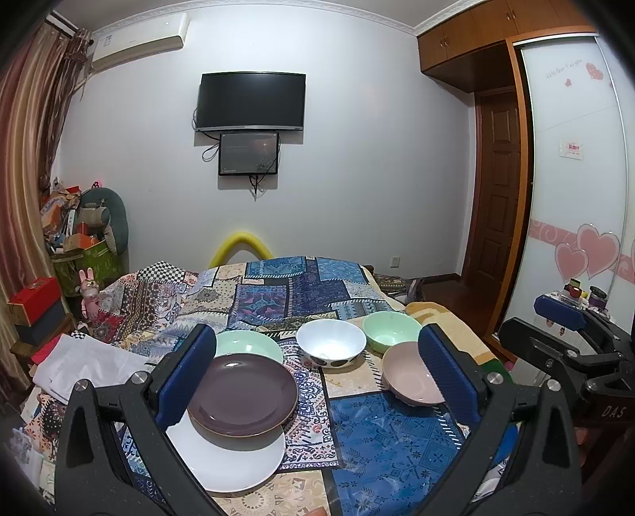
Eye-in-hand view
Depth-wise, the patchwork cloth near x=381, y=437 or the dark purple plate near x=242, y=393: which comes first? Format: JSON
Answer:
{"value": "patchwork cloth"}
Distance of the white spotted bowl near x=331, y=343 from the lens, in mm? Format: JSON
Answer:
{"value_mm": 521}
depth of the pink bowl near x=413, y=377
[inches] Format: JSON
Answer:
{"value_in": 16.3}
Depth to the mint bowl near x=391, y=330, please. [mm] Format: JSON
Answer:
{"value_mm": 570}
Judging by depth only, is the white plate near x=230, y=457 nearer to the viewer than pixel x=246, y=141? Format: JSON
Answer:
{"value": true}
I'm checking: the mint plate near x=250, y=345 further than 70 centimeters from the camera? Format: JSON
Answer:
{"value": false}
